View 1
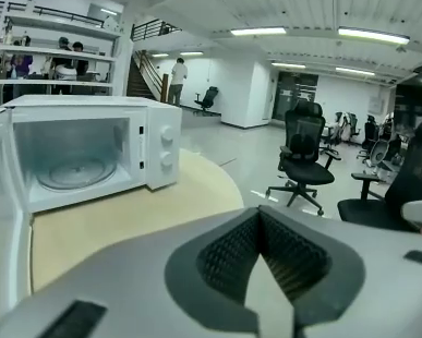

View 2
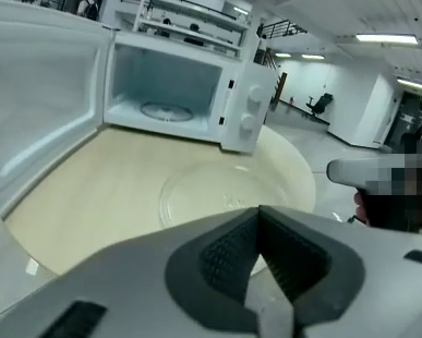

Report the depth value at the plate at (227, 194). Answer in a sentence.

From the lens, the plate at (227, 194) is about 0.33 m away.

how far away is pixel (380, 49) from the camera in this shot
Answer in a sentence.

From the viewpoint of this photo, pixel (380, 49) is 1.83 m away.

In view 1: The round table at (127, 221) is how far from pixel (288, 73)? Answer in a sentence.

The distance from pixel (288, 73) to the round table at (127, 221) is 5.75 m.

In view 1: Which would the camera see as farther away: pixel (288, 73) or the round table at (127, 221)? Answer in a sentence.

Of pixel (288, 73) and the round table at (127, 221), the more distant from the viewpoint is pixel (288, 73).

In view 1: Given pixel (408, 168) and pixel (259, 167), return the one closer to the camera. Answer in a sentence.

Comparing pixel (408, 168) with pixel (259, 167), the nearer to the camera is pixel (408, 168).

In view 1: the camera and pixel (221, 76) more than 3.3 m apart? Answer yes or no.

Yes

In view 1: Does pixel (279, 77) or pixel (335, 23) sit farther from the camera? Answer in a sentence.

Of pixel (279, 77) and pixel (335, 23), the more distant from the viewpoint is pixel (279, 77).

